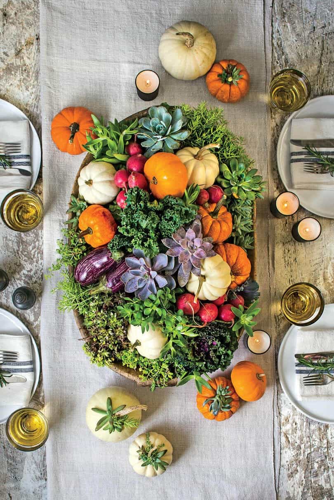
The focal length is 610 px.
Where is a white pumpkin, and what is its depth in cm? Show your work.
Pixel: (187, 50)
Edges: (186, 79), (189, 21)
Span in pixels = √((189 − 186)² + (79 − 21)²) = 58 px
True span ≈ 12.5 cm
Distance = focal length × true span ÷ span in pixels = 610 × 12.5 ÷ 58 = 131.5 cm
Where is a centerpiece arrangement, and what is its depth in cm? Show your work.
Pixel: (161, 245)
Edges: (154, 387), (167, 105)
Span in pixels = √((167 − 154)² + (387 − 105)²) = 282 px
True span ≈ 54.0 cm
Distance = focal length × true span ÷ span in pixels = 610 × 54.0 ÷ 282 = 116.8 cm
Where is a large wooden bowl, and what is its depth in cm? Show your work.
Pixel: (81, 318)
Edges: (138, 384), (142, 110)
Span in pixels = √((142 − 138)² + (384 − 110)²) = 274 px
True span ≈ 55.9 cm
Distance = focal length × true span ÷ span in pixels = 610 × 55.9 ÷ 274 = 124.4 cm
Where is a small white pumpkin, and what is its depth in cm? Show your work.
Pixel: (116, 403)
Edges: (88, 427), (137, 398)
Span in pixels = √((137 − 88)² + (427 − 398)²) = 57 px
True span ≈ 12.0 cm
Distance = focal length × true span ÷ span in pixels = 610 × 12.0 ÷ 57 = 128.4 cm
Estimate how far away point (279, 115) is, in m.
1.390
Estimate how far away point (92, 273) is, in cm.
116.9
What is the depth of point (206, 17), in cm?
138.1
